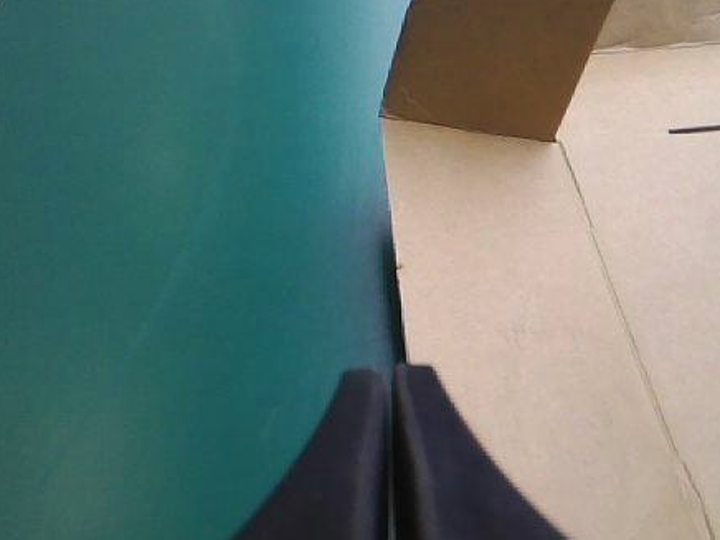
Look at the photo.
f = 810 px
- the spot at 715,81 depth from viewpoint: 487 mm
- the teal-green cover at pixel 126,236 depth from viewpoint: 402 mm
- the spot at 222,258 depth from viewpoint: 389 mm
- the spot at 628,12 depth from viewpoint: 506 mm
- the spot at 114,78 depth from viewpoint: 511 mm
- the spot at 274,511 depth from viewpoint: 82 mm
